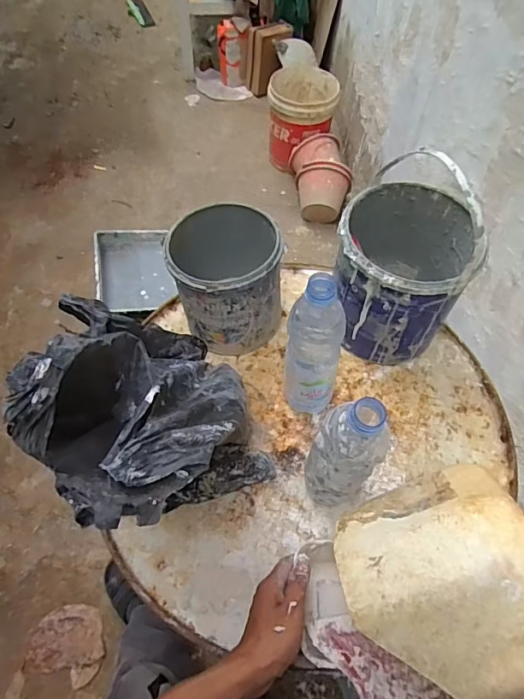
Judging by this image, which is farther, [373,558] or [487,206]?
[487,206]

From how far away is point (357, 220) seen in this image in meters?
0.753

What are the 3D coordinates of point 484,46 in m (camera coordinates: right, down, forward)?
(0.568, -0.775, 1.203)

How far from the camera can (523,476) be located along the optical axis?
3.613 feet

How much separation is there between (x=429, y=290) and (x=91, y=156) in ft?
8.166

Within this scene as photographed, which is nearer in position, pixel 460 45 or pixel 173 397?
pixel 173 397

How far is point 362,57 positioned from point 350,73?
21.0 cm

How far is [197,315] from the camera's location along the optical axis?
66.1 cm

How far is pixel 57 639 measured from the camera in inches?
51.71

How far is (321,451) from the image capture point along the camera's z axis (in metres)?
0.523

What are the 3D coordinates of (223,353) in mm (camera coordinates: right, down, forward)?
(-59, 6, 723)

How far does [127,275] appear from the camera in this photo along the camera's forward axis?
1358mm

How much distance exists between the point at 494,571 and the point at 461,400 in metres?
0.426

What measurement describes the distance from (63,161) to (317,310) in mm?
2526

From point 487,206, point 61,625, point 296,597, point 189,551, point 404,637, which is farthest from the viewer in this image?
point 61,625

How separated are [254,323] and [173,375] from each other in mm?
187

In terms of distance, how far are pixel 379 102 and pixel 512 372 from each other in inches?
54.45

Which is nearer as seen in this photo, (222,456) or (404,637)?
(404,637)

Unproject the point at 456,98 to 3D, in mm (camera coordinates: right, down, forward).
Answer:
(551, -713, 1339)

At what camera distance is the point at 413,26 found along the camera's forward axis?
1.617 meters

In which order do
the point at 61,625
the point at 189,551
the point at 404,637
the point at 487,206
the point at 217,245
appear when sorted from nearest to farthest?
the point at 404,637 → the point at 189,551 → the point at 217,245 → the point at 487,206 → the point at 61,625

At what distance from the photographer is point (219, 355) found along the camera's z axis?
0.729m

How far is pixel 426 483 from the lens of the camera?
42.5cm
